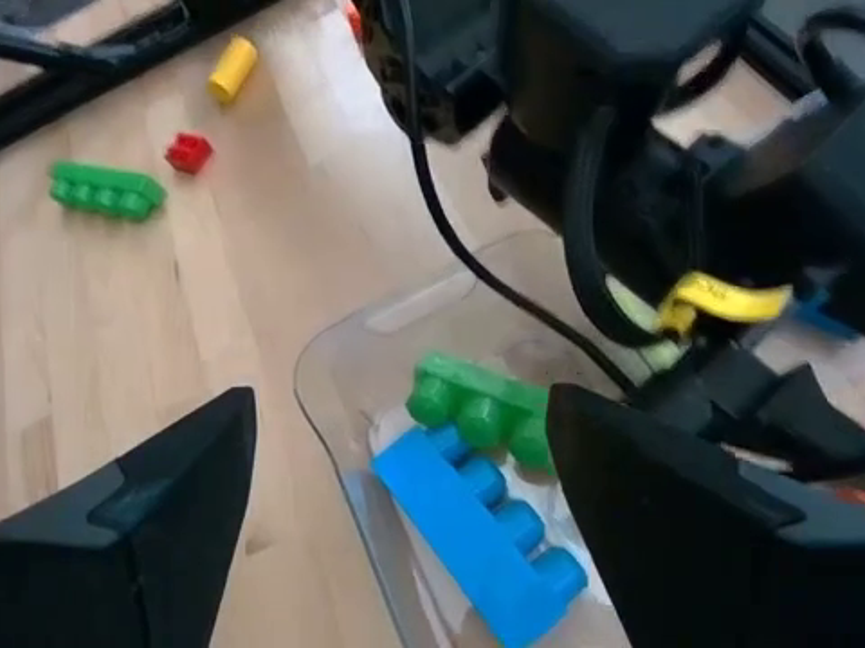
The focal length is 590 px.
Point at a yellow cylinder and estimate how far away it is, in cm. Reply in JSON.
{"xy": [240, 56], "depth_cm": 60.4}
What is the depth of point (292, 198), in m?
0.517
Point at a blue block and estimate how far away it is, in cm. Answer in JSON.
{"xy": [480, 530], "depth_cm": 32.5}
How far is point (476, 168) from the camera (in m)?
0.473
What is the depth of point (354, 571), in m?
0.369
